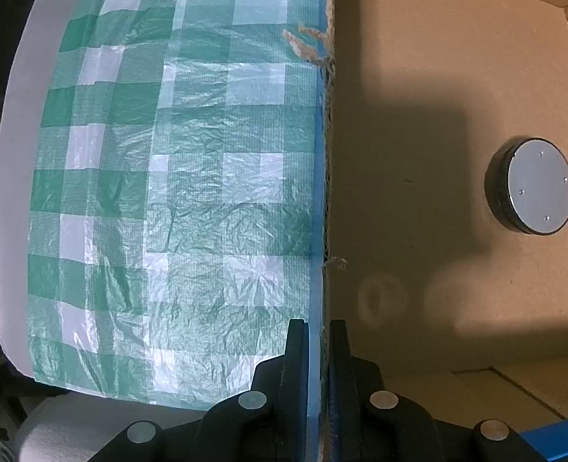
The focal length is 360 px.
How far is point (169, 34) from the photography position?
0.685 ft

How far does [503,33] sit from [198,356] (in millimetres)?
314

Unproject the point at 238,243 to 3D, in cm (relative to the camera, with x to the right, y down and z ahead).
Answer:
(-2.6, 0.7, 20.9)

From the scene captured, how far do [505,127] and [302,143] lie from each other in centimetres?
14.0

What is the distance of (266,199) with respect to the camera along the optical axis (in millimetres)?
209

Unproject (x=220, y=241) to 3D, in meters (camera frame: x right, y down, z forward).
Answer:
(-0.037, 0.006, 0.209)

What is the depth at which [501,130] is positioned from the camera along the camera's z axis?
0.203 meters

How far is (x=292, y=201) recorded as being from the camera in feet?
0.683

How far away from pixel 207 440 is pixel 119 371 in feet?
0.593

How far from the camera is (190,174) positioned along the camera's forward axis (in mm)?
210

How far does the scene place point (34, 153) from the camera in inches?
8.34

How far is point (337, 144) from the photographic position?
0.205 meters

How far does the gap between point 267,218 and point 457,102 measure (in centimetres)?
14.4

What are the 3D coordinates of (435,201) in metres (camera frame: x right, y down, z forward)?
(0.092, -0.019, 0.205)

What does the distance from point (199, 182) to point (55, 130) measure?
0.400 feet

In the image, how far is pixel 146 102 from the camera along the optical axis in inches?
8.26

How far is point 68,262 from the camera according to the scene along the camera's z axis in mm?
212

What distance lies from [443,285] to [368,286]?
4.9 centimetres
